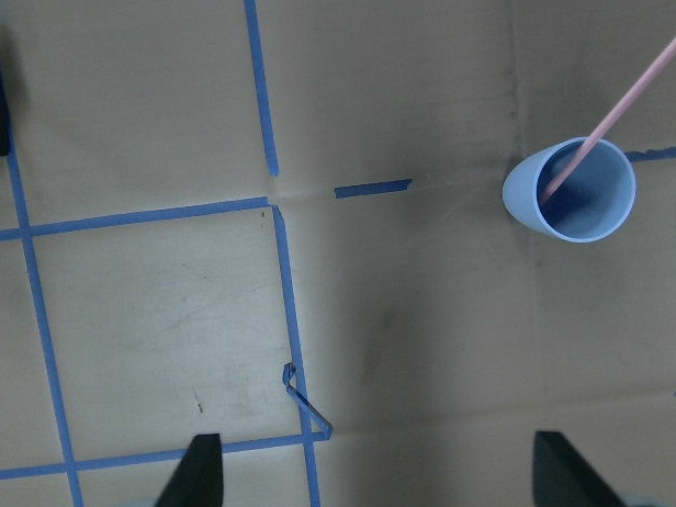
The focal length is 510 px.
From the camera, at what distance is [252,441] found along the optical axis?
1.672 feet

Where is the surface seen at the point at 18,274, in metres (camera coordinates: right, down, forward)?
(-0.305, 0.020, 0.486)

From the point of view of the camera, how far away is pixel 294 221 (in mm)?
482

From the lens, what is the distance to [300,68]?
46.4cm

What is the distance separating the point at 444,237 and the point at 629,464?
305 millimetres

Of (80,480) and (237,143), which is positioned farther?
(80,480)

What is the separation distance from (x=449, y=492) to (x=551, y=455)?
0.434 metres

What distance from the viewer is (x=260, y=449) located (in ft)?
1.675

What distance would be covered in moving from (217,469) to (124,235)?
1.280 feet

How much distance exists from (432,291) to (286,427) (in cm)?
19.9

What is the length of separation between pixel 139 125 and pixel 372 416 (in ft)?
1.172

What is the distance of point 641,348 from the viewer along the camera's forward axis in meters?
0.500

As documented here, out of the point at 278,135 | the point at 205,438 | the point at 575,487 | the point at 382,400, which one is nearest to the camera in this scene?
the point at 575,487

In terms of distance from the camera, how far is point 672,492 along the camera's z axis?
52.0cm

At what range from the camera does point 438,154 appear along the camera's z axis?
0.475m

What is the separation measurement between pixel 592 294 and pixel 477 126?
0.198 meters

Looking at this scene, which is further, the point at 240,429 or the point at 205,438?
the point at 240,429

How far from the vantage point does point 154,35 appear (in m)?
0.460

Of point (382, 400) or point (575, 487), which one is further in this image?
point (382, 400)

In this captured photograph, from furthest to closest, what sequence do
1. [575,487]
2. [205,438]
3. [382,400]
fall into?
[382,400] > [205,438] > [575,487]

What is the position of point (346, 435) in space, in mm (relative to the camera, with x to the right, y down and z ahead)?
(8, 182, 509)

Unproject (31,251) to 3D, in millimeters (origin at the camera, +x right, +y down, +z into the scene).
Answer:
(-291, -2, 484)

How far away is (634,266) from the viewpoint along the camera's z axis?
1.605 ft
